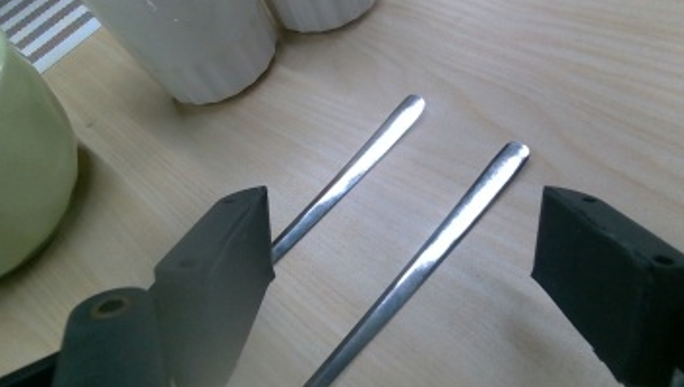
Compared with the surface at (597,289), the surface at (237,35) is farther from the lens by 10.3 centimeters.
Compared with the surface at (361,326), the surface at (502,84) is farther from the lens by 3.2 centimeters.
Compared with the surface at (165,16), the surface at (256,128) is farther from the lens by 3.2 centimeters.
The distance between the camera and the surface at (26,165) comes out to 15.3 centimeters.
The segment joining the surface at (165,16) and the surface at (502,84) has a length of 13.3 centimeters.
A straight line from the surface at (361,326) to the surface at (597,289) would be 7.6 centimeters long.
